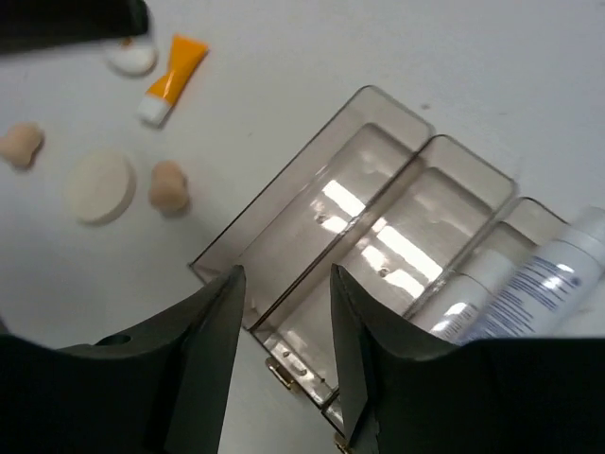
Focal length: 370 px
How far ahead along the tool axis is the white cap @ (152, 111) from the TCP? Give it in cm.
29.0 centimetres
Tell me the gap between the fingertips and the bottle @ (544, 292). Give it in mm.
182 millimetres
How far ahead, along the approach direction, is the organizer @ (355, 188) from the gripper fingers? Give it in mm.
186 millimetres
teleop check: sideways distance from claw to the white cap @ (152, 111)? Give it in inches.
left by 6.6 inches
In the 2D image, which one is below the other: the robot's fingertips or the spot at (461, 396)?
the spot at (461, 396)
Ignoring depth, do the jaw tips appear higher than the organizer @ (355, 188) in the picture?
no
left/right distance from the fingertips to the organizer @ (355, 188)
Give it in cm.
right by 5.8 centimetres
